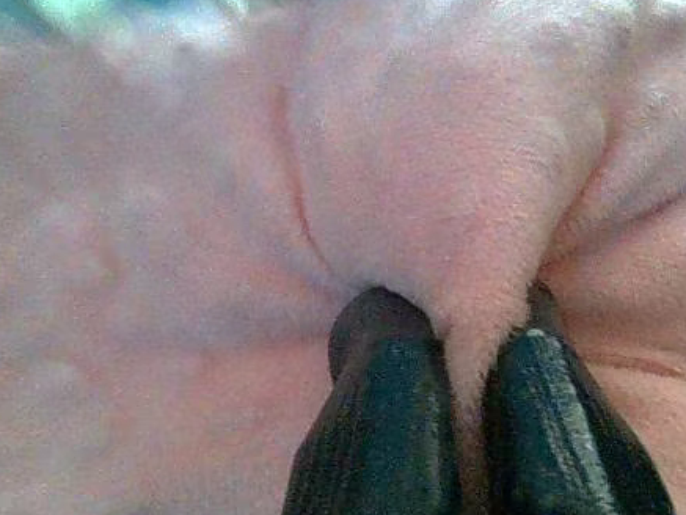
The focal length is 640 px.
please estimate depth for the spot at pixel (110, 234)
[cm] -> 12.8 centimeters.
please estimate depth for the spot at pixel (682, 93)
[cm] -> 10.3 centimeters.
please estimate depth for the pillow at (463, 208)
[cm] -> 8.2 centimeters.
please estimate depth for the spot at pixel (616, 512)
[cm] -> 5.5 centimeters.
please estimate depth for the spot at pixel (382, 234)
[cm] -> 9.1 centimeters.
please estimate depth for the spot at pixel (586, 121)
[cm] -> 9.2 centimeters.
